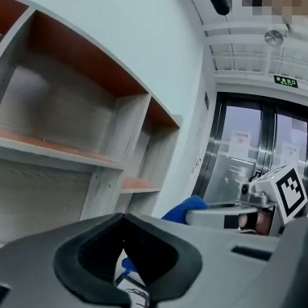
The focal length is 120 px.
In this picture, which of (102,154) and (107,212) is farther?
(102,154)

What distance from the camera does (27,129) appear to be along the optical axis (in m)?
0.181

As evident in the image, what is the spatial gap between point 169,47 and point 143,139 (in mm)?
571

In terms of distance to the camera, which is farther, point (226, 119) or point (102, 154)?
point (226, 119)

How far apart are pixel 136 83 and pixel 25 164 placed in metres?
0.342

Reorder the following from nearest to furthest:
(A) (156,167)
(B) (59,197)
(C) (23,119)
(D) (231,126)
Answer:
(C) (23,119), (B) (59,197), (A) (156,167), (D) (231,126)

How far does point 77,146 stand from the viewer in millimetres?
298

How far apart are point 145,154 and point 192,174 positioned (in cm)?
141.0

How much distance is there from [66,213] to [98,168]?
0.190 meters

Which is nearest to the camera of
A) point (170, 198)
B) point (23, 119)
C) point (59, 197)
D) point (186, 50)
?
point (23, 119)

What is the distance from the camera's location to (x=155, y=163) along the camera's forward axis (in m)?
0.555

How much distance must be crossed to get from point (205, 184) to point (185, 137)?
1447 mm

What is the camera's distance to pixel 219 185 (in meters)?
2.018

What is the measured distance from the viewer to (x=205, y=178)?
2121mm

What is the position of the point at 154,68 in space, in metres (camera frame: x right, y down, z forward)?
(0.018, -0.400, 0.511)

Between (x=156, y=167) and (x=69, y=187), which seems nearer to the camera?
(x=69, y=187)

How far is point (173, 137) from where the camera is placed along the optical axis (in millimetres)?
537

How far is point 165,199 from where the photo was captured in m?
1.063

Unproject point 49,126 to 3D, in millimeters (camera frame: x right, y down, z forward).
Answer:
(-250, -72, 224)

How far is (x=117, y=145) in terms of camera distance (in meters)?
0.326

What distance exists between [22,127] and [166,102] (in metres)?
0.648

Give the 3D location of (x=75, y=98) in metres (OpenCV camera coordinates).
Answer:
(-0.203, -0.153, 0.265)

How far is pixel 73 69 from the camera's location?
0.774ft
